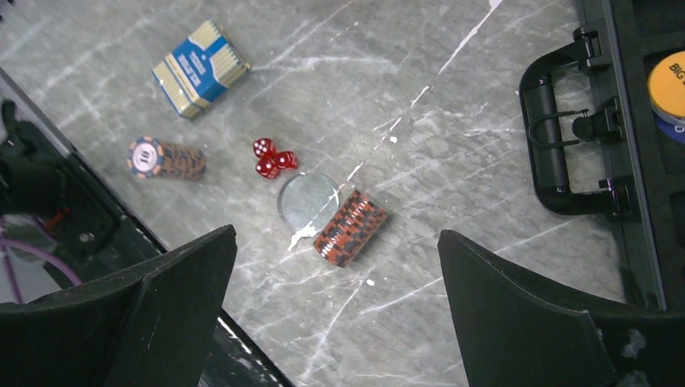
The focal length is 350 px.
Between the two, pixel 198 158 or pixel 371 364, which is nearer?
pixel 371 364

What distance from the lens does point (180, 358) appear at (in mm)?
102

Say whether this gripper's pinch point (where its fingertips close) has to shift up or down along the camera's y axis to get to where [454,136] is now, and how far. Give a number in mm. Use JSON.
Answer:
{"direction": "up", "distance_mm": 71}

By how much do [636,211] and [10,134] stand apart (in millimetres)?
672

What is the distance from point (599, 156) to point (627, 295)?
0.396 ft

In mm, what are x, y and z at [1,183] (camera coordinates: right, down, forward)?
(-342, -8, 341)

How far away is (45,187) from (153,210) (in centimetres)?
11.9

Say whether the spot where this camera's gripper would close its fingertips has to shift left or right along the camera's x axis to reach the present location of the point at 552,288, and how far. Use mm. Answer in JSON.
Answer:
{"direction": "right", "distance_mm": 54}

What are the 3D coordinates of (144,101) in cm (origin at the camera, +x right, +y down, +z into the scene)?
(-24.3, -10.8, 41.3)

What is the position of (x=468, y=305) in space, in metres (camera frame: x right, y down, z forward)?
(0.038, 0.036, 0.112)

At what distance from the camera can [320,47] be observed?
367 mm

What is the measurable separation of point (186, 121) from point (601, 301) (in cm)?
41.7

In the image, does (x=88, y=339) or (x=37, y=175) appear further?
(x=37, y=175)

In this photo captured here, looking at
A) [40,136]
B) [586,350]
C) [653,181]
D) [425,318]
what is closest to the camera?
[586,350]

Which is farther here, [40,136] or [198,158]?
[40,136]

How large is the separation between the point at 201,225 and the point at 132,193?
10.1cm

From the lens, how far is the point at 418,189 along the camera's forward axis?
0.339 meters

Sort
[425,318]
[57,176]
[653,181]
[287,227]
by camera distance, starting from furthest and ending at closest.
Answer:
[57,176]
[287,227]
[425,318]
[653,181]

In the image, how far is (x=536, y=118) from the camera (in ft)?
0.984

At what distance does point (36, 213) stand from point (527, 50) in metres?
0.547

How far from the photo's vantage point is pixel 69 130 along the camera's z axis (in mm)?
435

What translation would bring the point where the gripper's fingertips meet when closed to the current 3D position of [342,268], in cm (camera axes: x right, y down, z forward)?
(-0.1, 5.8, 20.3)

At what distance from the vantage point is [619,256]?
297 mm

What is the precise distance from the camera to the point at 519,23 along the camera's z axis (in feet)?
1.067

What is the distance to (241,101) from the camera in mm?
384

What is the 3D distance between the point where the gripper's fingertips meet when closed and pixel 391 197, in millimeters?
201

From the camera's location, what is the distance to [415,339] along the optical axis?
0.334 meters
